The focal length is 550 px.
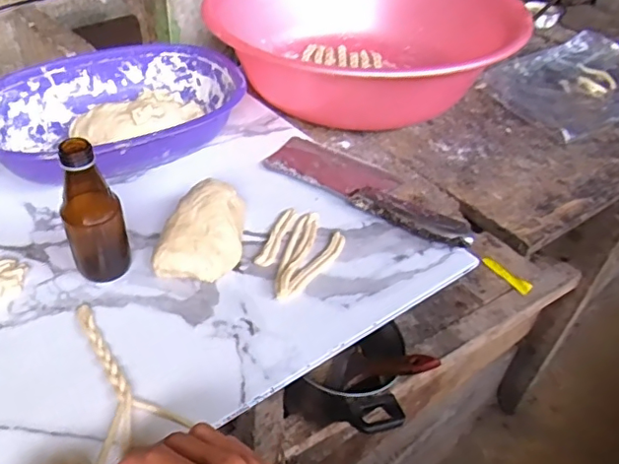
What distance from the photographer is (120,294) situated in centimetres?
48.4

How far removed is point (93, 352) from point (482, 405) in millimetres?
1204

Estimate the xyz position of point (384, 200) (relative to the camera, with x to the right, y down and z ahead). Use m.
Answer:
(0.076, -0.032, 0.589)

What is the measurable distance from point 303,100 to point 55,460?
49.7cm

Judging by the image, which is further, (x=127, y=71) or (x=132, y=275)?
(x=127, y=71)

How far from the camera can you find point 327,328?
478 mm

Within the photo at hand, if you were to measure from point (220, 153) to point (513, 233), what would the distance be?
0.34m

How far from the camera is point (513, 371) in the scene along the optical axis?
1.35 meters

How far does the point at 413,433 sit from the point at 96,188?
867 mm

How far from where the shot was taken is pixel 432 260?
55.4 centimetres

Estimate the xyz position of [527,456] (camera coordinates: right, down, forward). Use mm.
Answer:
(518, 542, 1378)

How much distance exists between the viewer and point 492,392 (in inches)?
57.29

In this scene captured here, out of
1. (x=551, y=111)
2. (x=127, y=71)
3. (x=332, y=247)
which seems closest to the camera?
(x=332, y=247)

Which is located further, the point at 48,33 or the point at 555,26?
the point at 48,33

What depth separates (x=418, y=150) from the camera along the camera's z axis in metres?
0.72

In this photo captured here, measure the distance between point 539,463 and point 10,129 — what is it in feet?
4.45

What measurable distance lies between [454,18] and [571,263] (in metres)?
0.53

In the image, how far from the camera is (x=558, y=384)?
4.907ft

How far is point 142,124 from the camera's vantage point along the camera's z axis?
1.949ft

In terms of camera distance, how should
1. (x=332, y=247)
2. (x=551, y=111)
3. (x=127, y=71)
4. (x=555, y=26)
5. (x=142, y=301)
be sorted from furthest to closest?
(x=555, y=26) → (x=551, y=111) → (x=127, y=71) → (x=332, y=247) → (x=142, y=301)

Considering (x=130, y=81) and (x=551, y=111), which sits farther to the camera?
(x=551, y=111)

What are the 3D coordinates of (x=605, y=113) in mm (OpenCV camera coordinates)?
(405, -162, 827)

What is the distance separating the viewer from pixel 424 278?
54.1cm
